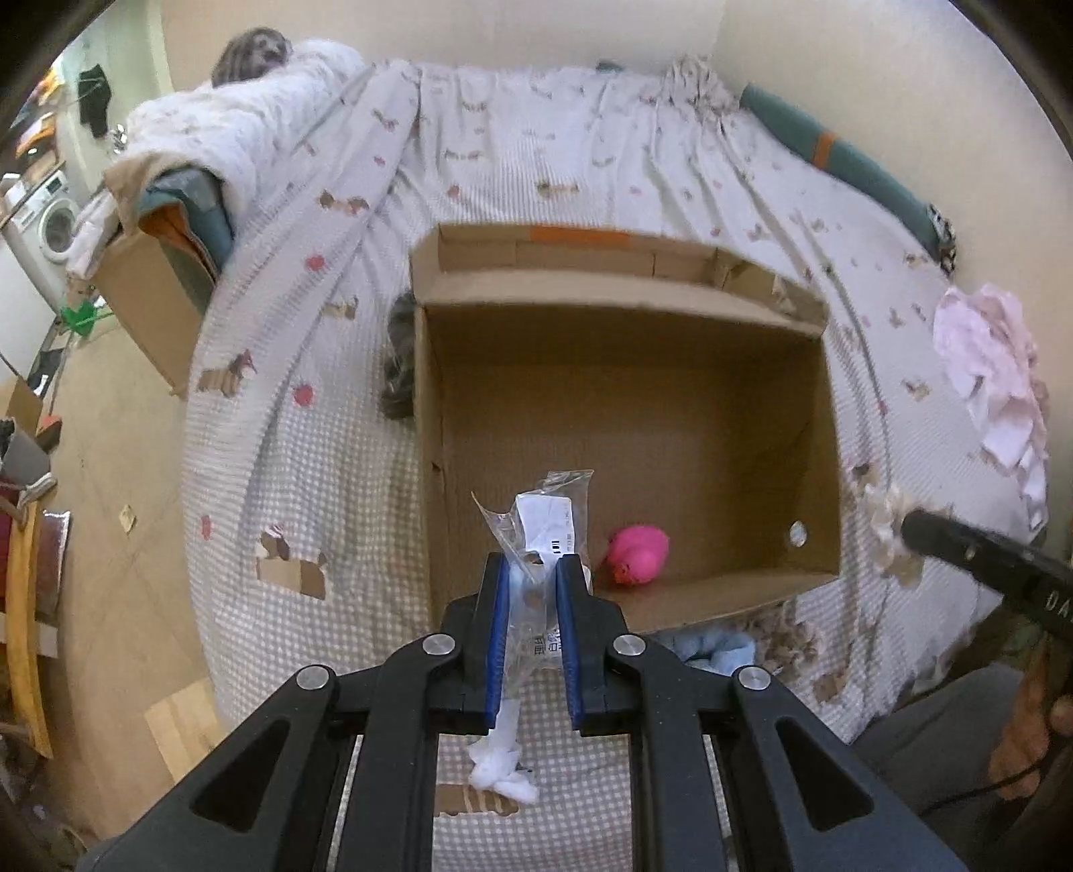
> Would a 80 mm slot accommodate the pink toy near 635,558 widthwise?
Yes.
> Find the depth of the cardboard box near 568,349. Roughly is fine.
288 mm.
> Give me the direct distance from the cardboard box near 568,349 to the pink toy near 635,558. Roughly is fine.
156 mm.
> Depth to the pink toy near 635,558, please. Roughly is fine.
279 mm.
